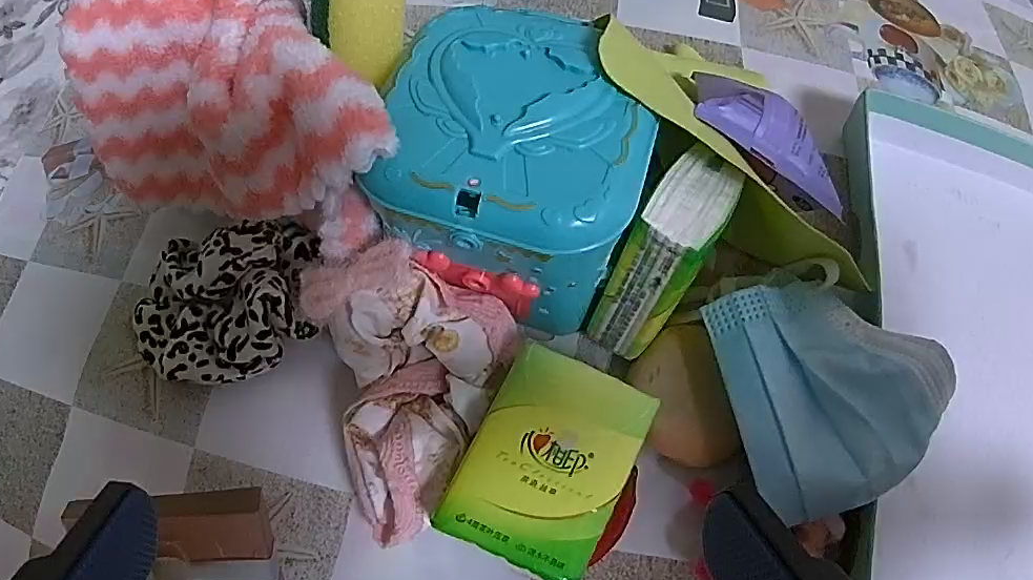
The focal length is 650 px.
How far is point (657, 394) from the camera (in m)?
0.206
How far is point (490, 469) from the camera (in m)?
0.180
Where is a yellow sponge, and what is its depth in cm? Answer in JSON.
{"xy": [355, 6], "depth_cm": 18.2}
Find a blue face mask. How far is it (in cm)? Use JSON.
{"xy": [840, 400], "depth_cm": 16.4}
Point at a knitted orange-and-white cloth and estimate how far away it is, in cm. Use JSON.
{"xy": [204, 87], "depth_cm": 17.1}
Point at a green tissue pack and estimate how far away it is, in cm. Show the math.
Location: (536, 485)
Endpoints: (478, 430), (617, 498)
Size in the image = √((617 − 478)² + (498 − 430)²) = 155 px
Real size ≈ 4.5 cm
Distance from the camera = focal length × real size / size in the image = 650 × 4.5 / 155 = 18.9 cm
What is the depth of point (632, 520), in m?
0.204
